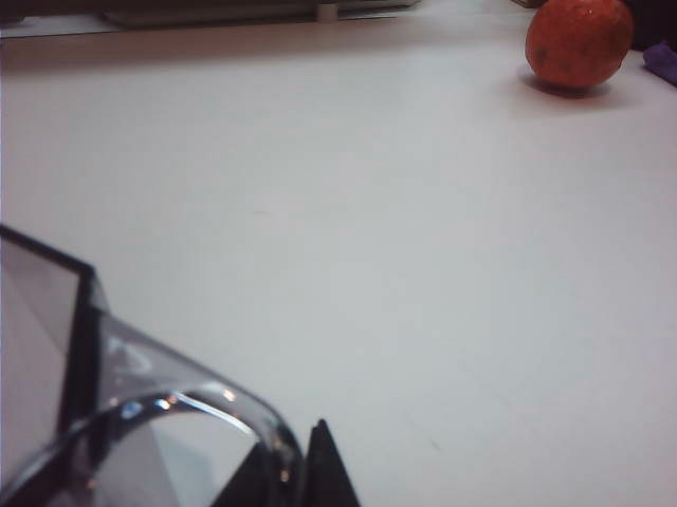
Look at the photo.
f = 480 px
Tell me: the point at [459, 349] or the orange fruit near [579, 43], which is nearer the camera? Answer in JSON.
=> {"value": "point at [459, 349]"}
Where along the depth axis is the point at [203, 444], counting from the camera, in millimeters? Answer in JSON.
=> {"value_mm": 160}
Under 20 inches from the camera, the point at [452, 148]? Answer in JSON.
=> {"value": true}
